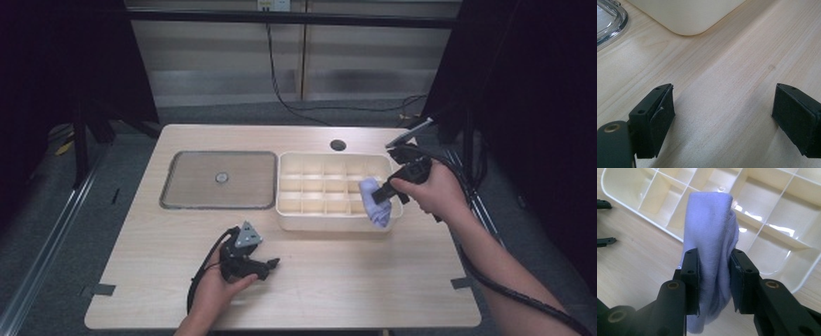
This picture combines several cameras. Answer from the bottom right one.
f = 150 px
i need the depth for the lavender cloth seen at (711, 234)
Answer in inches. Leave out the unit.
3.5
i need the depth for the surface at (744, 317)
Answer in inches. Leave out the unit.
9.4
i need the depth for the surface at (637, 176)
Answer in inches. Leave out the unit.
10.8
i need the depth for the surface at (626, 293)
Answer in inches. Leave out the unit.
11.4
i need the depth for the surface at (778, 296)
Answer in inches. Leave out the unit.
2.5
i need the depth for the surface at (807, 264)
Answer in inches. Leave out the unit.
6.2
